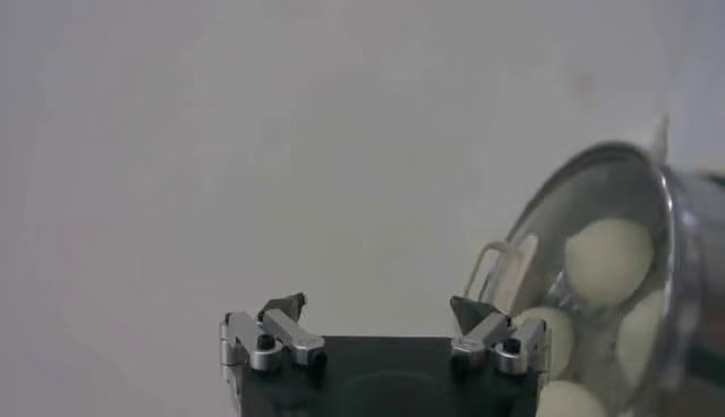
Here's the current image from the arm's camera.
Q: In three-dimensional space, how far apart are the point at (474, 118) and the point at (604, 329) in cm? Roughly is fine.
A: about 41 centimetres
Q: Estimate how far from the lens the point at (181, 347) is. Answer in cm. Roughly is fine.
A: about 62 centimetres
Q: Between the point at (312, 164) and the point at (411, 313), what's the distance in cm? Roughly is fine.
A: about 31 centimetres
Q: So is the point at (312, 164) further from the camera than 200 centimetres, would you say?
A: no
